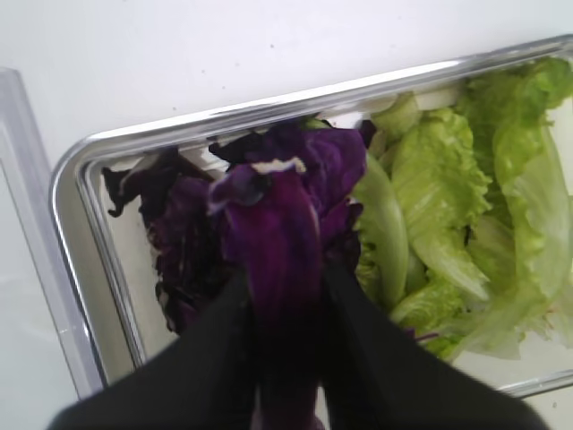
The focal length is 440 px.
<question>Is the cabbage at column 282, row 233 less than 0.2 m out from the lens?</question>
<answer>yes</answer>
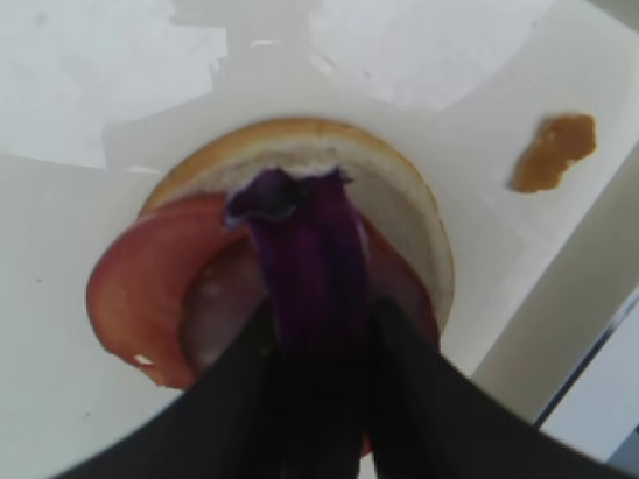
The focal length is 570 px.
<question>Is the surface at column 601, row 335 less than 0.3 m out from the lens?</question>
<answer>yes</answer>
